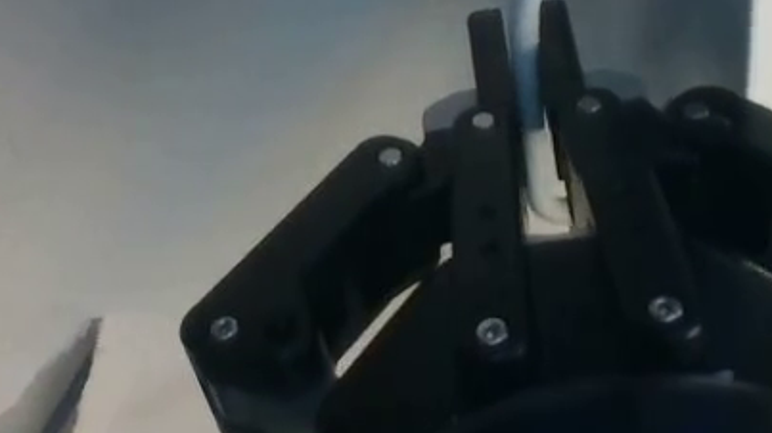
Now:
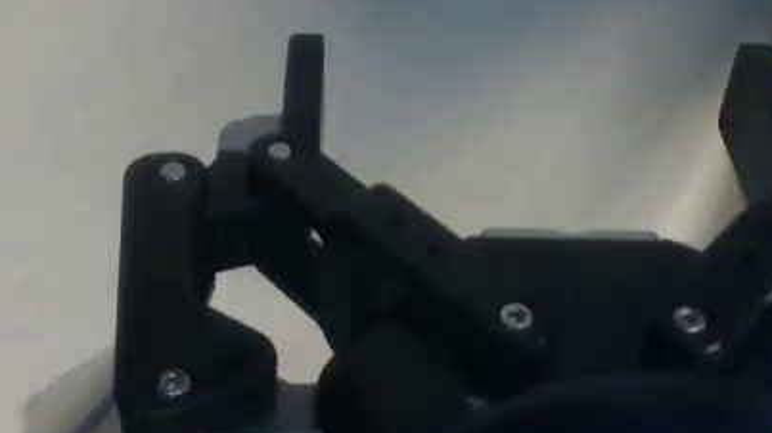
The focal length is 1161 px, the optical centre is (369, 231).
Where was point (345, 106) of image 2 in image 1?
[183, 141]
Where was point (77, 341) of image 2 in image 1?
out of view
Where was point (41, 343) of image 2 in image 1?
out of view
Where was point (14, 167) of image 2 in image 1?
out of view
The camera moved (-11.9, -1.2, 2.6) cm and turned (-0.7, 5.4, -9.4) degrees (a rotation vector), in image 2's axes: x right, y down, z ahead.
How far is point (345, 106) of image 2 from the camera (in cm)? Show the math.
In image 1: (183, 141)
Lens distortion: small
Without the rotation = (183, 141) rotated by (0.7, -5.4, 9.4) degrees = (88, 86)
Shift in x = 88 - 345 = -257 px
Pixels from centre = 88 - 369 = -281 px
Depth = (focal length * move right - pixels from centre * move ahead) / shift = (1161 * (-11.9) - (-281) * 2.6) / (-257) = (-13815.9 - (-730.6)) / (-257) = -13085.3 / (-257) = 50.9 cm
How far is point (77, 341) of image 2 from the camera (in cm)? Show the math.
In image 1: out of view, so can't triangulate
Depth: about 53.9 cm
